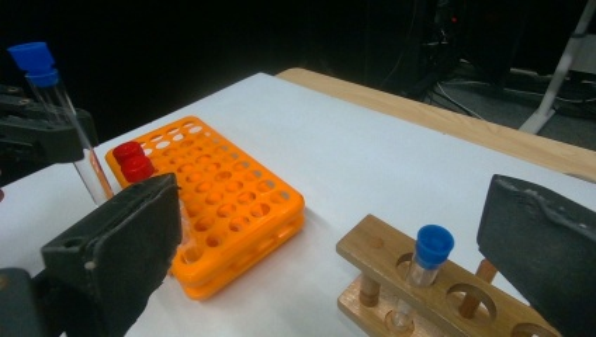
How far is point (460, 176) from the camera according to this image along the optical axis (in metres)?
0.346

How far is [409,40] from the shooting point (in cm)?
144.6

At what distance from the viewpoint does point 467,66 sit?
6.532 feet

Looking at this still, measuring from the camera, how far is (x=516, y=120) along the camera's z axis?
1.509 m

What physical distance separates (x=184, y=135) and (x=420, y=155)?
0.300m

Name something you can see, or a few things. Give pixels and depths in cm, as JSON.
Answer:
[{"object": "wooden rack", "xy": [373, 249], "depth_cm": 18.4}, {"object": "blue-capped tube", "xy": [429, 253], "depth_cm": 14.1}]

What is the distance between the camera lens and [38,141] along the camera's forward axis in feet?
0.575

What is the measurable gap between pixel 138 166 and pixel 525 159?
43.6 cm

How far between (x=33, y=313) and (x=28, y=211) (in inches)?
17.55

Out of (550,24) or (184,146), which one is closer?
(184,146)

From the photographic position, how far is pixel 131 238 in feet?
0.209

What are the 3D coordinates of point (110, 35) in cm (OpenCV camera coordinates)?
(-56.5, -40.0, 91.5)

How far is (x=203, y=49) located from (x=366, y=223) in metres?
1.198

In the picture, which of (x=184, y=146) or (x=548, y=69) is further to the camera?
(x=548, y=69)

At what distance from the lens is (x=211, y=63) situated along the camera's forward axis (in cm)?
125.7

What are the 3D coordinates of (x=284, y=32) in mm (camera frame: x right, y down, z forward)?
(-66, -694, 1565)

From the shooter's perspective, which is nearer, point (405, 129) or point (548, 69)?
point (405, 129)

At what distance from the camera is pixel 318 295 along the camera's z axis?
255 millimetres
